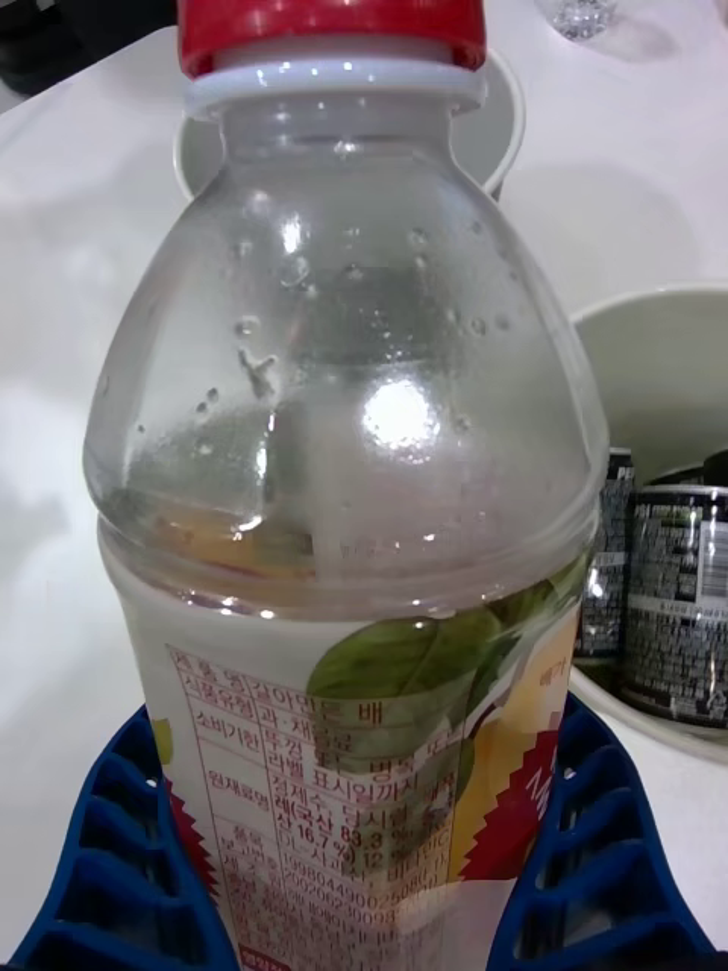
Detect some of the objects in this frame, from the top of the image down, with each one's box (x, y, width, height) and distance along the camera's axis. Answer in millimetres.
1. clear glass: [537, 0, 80, 41]; 678 mm
2. white bucket: [174, 50, 352, 149]; 363 mm

